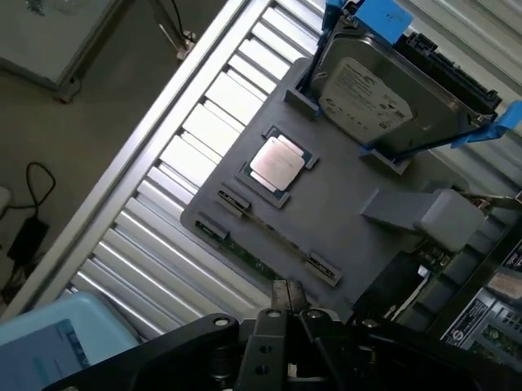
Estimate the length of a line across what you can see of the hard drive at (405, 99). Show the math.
Actual size ≈ 9.9 cm
Edges: (327, 41), (455, 137)
Size in pixels = √((455 − 327)² + (137 − 41)²) = 160 px
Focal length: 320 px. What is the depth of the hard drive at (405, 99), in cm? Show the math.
Depth = focal length × actual size ÷ size in pixels = 320 × 9.9 ÷ 160 = 19.8 cm
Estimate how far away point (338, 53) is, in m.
0.200
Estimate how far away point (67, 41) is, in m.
1.051
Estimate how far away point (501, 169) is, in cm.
32.4
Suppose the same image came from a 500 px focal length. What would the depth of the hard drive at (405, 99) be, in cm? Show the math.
Depth = focal length × actual size ÷ size in pixels = 500 × 9.9 ÷ 160 = 30.9 cm
